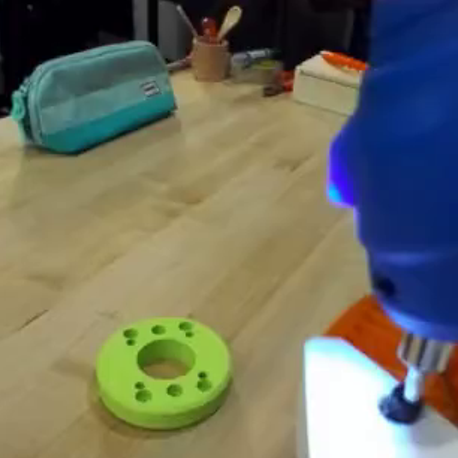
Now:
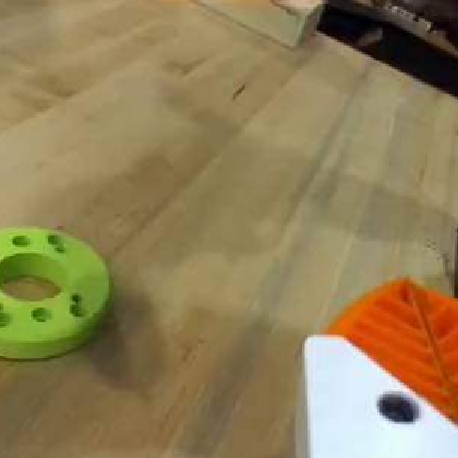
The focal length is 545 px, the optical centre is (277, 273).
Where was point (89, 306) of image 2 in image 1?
[212, 381]
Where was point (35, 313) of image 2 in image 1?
[169, 389]
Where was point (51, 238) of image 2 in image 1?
[182, 325]
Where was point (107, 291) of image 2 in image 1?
[227, 367]
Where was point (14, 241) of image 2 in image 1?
[153, 330]
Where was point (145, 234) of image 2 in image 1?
[261, 315]
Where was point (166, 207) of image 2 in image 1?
[280, 289]
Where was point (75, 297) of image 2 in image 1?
[201, 374]
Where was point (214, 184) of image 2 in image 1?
[323, 264]
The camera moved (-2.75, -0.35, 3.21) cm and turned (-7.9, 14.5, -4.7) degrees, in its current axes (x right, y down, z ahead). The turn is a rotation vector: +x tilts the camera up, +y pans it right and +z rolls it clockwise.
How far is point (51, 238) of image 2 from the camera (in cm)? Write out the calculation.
In image 1: (182, 325)
Lens distortion: small
Without the rotation = (182, 325) rotated by (7.9, -14.5, 4.7) degrees = (29, 236)
Parallax in x = 29 - 51 = -22 px
Pixels from centre = 29 - 277 = -248 px
Depth = (focal length * move right - pixels from centre * move ahead) / parallax = (545 * (-2.75) - (-248) * 3.21) / (-22) = (-1498.75 - (-796.08)) / (-22) = -702.67 / (-22) = 31.9 cm
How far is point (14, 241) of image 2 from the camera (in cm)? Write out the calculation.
In image 1: (153, 330)
Lens distortion: small
Without the rotation = (153, 330) rotated by (7.9, -14.5, 4.7) degrees = (-5, 239)
Parallax in x = -5 - 14 = -19 px
Pixels from centre = -5 - 277 = -282 px
Depth = (focal length * move right - pixels from centre * move ahead) / parallax = (545 * (-2.75) - (-282) * 3.21) / (-19) = (-1498.75 - (-905.22)) / (-19) = -593.53 / (-19) = 31.2 cm
